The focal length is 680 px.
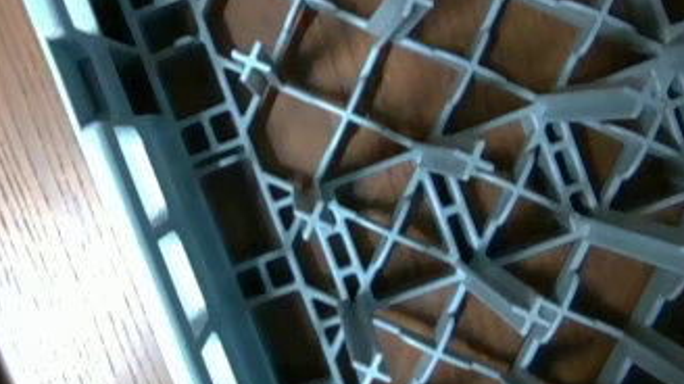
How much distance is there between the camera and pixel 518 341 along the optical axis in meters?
0.313

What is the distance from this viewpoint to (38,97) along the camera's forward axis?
298 millimetres

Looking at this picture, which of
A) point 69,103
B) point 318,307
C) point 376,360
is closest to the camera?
point 69,103

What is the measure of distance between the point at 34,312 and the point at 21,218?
1.80 inches

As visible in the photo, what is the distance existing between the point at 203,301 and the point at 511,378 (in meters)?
0.144

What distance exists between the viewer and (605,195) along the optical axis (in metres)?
0.304

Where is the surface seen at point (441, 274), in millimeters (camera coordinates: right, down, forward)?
(41, 36, 306)

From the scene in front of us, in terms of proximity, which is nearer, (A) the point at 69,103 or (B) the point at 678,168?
(A) the point at 69,103

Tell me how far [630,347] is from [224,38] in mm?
216

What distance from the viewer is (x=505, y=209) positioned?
0.990 ft

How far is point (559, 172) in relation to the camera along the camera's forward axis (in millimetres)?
305

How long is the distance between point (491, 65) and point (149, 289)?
0.176m

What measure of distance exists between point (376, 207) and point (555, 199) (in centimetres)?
7.5

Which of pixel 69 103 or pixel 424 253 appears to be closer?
pixel 69 103

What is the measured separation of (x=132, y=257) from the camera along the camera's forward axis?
8.21 inches

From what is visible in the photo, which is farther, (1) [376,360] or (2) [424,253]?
(2) [424,253]

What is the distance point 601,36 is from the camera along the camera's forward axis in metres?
0.299

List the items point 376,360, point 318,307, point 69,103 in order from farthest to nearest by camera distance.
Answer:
point 318,307 → point 376,360 → point 69,103

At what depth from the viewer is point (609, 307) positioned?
0.315 m

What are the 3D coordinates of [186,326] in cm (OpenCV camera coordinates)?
(-5.1, 4.4, 21.7)

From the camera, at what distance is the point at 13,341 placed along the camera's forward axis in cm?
30.7

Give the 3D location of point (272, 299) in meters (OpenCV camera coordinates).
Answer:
(-0.032, 0.048, 0.304)

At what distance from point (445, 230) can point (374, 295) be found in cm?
4.2
